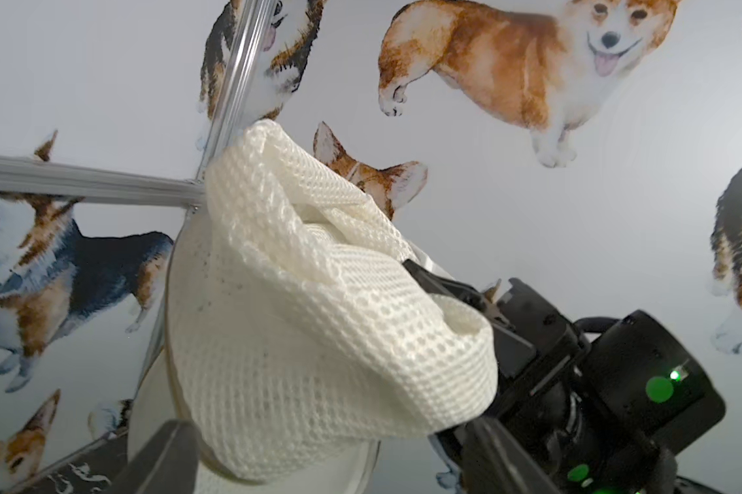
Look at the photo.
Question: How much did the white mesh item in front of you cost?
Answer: I can't tell its price from what I see.

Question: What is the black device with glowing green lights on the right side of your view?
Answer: A robot arm's gripper

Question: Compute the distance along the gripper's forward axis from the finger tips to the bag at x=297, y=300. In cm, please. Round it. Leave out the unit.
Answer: 5

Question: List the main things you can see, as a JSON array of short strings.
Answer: ["white mesh fabric item", "black robot gripper", "corgi pictures", "metal frame bars", "white round-edged object"]

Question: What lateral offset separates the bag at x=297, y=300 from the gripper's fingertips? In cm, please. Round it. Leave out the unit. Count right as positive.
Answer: -1

